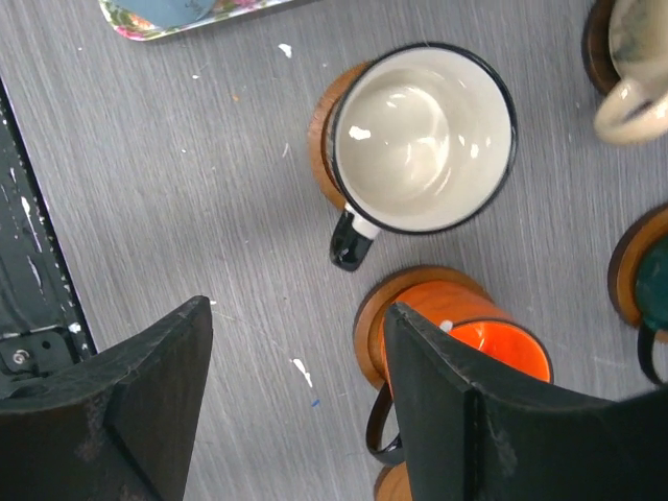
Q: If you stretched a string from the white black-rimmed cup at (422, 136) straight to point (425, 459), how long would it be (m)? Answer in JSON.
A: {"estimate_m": 0.227}
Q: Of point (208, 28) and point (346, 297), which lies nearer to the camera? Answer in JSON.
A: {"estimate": "point (208, 28)"}
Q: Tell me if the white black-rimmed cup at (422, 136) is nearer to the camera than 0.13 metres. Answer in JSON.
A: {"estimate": false}
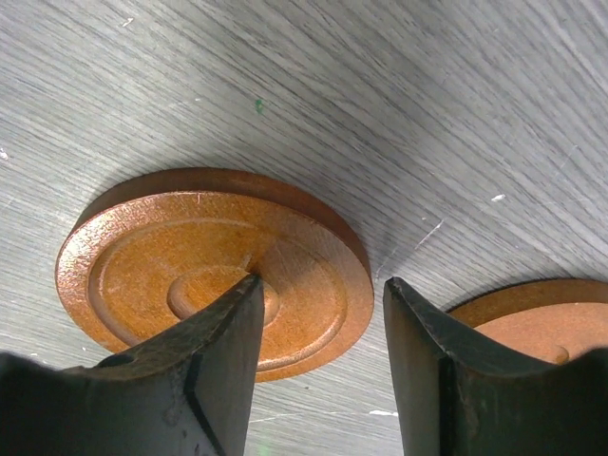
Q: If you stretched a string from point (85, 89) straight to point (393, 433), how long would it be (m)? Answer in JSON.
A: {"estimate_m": 0.256}
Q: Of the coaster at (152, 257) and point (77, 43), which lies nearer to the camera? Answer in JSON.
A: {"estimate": "point (77, 43)"}
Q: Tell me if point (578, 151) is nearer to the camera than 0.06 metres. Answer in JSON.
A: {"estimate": false}
